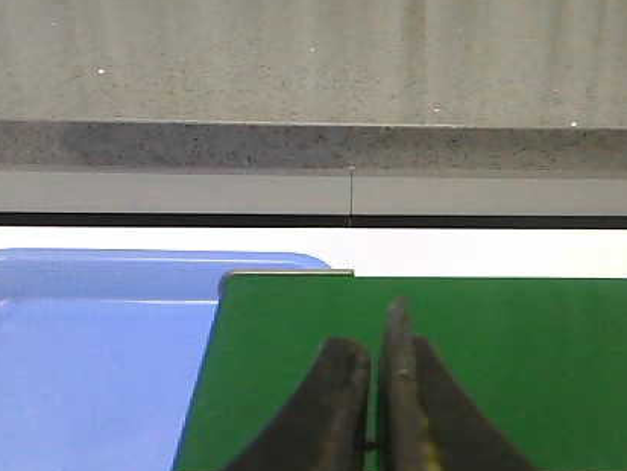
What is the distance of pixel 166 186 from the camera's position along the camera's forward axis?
2.047 ft

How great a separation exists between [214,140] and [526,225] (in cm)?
26.9

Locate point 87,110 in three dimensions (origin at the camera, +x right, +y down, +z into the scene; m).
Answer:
(-0.179, -0.100, 0.613)

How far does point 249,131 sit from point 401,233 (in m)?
0.152

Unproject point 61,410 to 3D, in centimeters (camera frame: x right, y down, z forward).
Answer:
(-14.5, 10.1, 45.3)

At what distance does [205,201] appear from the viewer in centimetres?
63.0

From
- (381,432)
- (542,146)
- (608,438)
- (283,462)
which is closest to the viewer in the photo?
(283,462)

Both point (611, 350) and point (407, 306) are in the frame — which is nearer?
point (611, 350)

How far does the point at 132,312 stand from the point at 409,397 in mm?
462

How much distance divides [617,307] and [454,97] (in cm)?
28.1

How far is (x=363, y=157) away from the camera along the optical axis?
59.8 cm

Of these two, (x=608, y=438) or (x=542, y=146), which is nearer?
(x=608, y=438)

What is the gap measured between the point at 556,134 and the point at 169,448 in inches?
14.39

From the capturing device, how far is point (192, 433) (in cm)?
34.5

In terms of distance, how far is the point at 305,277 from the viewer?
1.463ft

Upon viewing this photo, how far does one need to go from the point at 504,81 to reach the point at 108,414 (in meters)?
0.437

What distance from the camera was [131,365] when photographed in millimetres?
484

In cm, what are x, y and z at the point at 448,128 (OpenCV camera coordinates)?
(10.6, -8.5, 57.9)

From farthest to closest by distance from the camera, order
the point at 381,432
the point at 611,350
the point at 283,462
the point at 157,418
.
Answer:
1. the point at 157,418
2. the point at 611,350
3. the point at 381,432
4. the point at 283,462

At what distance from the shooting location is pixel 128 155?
0.610 meters

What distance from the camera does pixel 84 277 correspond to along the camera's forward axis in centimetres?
53.9

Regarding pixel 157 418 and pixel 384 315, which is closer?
pixel 384 315

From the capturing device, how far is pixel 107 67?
0.706 meters
